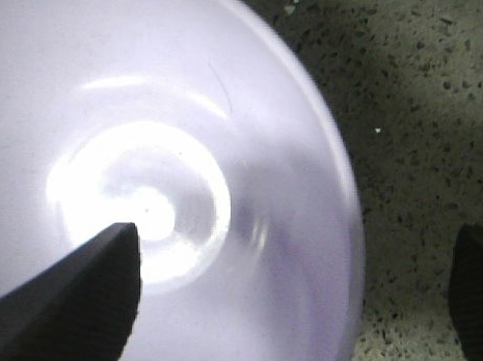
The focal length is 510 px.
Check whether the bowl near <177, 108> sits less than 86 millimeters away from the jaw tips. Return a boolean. true
